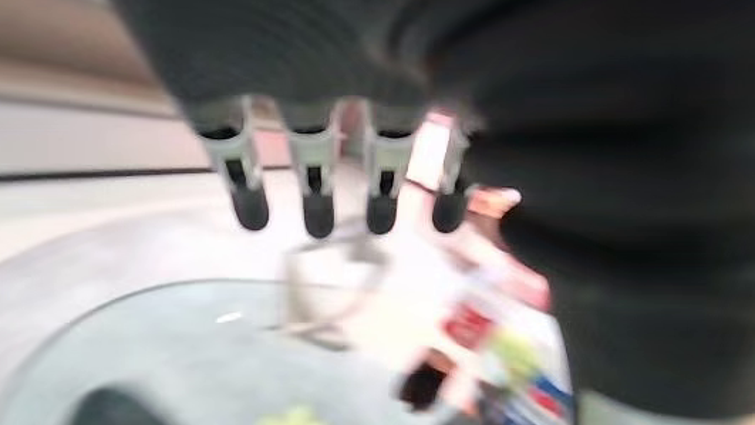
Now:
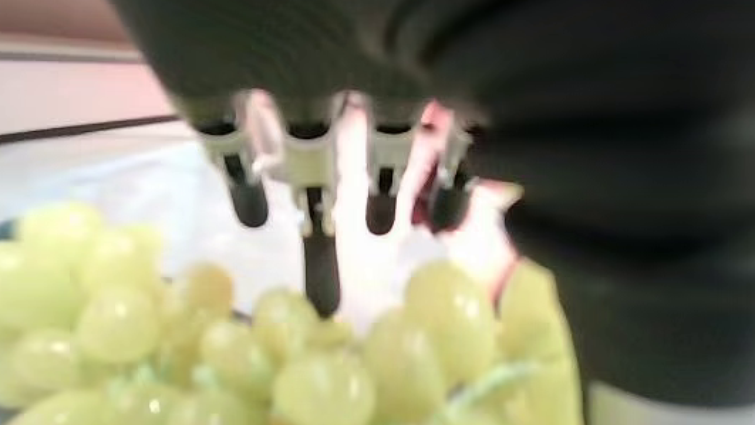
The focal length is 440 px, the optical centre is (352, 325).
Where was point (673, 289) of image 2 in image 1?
on the gripper
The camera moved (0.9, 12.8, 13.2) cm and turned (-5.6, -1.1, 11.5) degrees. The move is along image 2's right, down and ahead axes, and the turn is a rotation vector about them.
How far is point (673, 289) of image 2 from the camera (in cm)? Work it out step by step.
Match in image 1: it moves with the camera, so can't triangulate
Estimated depth ≈ 4.7 cm
